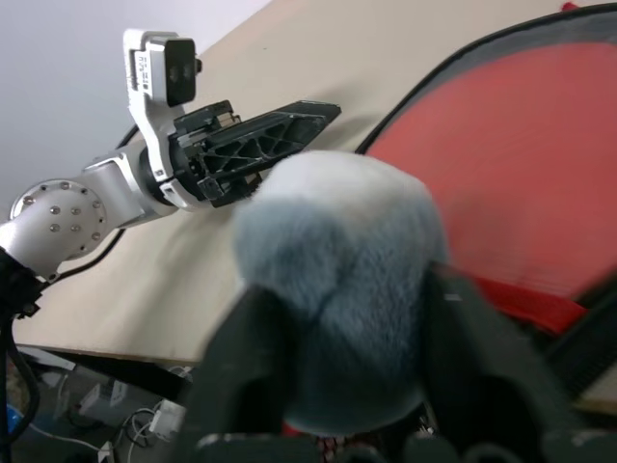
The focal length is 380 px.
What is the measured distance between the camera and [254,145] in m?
0.252

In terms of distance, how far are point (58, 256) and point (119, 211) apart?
52 millimetres

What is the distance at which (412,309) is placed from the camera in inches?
3.02

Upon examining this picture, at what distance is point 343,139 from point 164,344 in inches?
8.33

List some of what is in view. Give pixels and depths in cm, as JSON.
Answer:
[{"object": "fluffy white-grey pom-pom", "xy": [337, 280], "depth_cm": 7.3}]

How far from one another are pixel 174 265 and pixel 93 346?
0.115 m

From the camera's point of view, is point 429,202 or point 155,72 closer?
point 429,202

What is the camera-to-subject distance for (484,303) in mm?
68

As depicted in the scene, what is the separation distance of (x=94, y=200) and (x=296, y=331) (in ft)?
0.837

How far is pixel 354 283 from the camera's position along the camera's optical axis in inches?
2.87

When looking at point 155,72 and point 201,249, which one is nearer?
point 155,72

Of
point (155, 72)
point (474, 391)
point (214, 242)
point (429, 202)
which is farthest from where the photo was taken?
point (214, 242)

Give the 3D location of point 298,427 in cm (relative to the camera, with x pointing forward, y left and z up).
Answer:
(8.5, 0.1, -4.4)

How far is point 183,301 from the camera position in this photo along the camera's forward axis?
1.026 feet

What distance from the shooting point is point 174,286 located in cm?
33.5

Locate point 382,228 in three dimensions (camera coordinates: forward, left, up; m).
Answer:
(0.074, -0.015, 0.001)

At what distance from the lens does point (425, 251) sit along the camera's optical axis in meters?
0.080

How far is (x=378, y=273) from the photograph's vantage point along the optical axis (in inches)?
2.89
